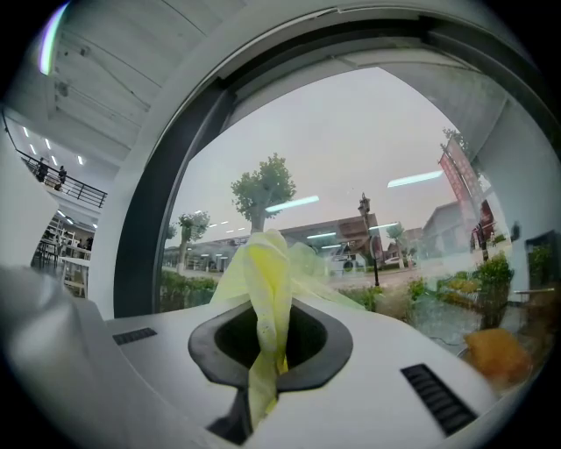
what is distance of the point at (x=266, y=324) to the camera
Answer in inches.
3.4 in.

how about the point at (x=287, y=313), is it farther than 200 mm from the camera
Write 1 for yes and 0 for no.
0

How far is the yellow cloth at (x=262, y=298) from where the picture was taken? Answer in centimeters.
8.8 cm.

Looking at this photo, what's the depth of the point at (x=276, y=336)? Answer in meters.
0.087 m.

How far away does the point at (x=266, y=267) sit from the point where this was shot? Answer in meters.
0.089 m.

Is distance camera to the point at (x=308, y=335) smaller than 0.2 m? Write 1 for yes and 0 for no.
1

